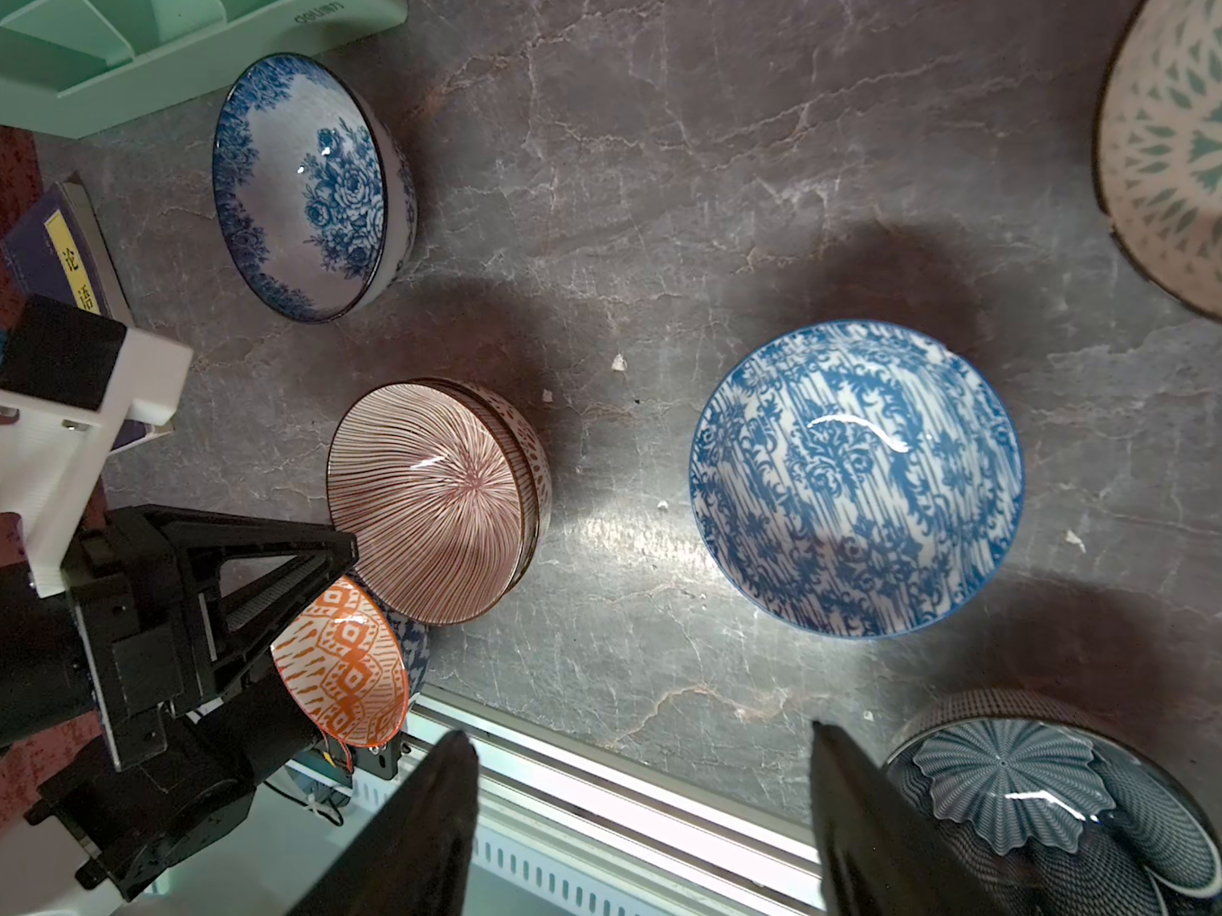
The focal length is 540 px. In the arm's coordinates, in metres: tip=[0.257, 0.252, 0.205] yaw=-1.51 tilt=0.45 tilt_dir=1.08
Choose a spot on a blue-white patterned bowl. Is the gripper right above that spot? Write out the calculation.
Blue-white patterned bowl: at (856, 468)
Where the gripper would land: (783, 483)
Error right in the picture ≈ 0.032 m
Error up in the picture ≈ 0.009 m
Picture right, in the arm's axes = (cos(yaw), sin(yaw)) = (cos(-1.51), sin(-1.51)) = (0.061, -0.998)
Picture up, in the arm's axes = (-sin(yaw), cos(yaw)) = (0.998, 0.061)
Move = error right × picture right + error up × picture up = 0.032 × (0.061, -0.998) + 0.009 × (0.998, 0.061) = (0.011, -0.031) m
New position = tip + move = (0.257, 0.252) + (0.011, -0.031) = (0.268, 0.221) m
Distance to move = √(0.011² + (-0.031)²) = 0.033 m
Lined up (within 0.02 m)? 0.033 ≥ 0.02, so no
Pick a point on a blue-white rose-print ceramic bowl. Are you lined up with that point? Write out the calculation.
Blue-white rose-print ceramic bowl: at (310, 170)
Where the gripper would land: (783, 483)
Error right in the picture ≈ -0.272 m
Error up in the picture ≈ 0.147 m
Picture right, in the arm's axes = (cos(yaw), sin(yaw)) = (cos(-1.51), sin(-1.51)) = (0.061, -0.998)
Picture up, in the arm's axes = (-sin(yaw), cos(yaw)) = (0.998, 0.061)
Move = error right × picture right + error up × picture up = -0.272 × (0.061, -0.998) + 0.147 × (0.998, 0.061) = (0.130, 0.280) m
New position = tip + move = (0.257, 0.252) + (0.130, 0.280) = (0.387, 0.532) m
Distance to move = √(0.130² + 0.280²) = 0.309 m
Lined up (within 0.02 m)? 0.309 ≥ 0.02, so no
